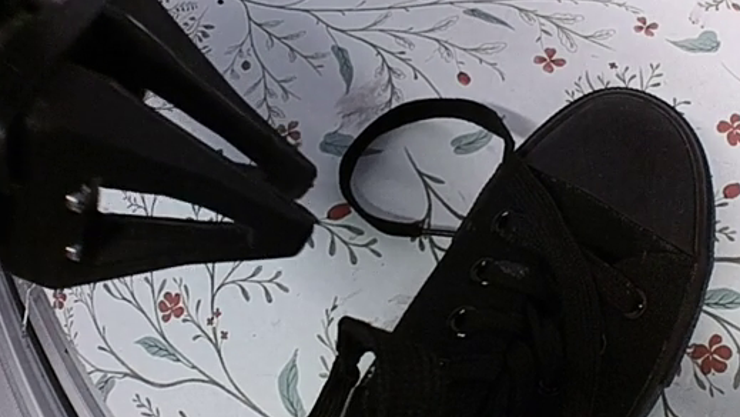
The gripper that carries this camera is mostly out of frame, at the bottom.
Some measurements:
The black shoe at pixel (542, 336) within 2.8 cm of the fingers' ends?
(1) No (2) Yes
(1) No
